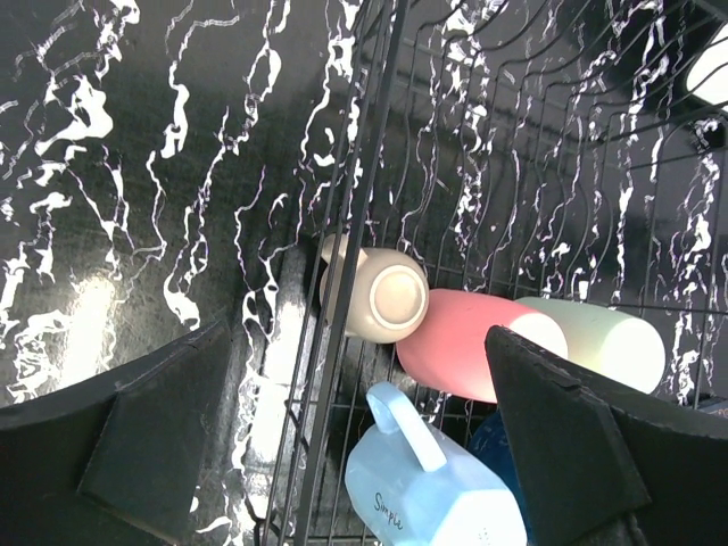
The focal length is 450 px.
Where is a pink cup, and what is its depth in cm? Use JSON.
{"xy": [444, 355], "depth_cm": 28.4}
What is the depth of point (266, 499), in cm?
32.8
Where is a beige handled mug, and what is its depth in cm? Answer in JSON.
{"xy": [388, 307], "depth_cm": 27.7}
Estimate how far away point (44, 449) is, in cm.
6.1
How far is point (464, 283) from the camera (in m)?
0.386
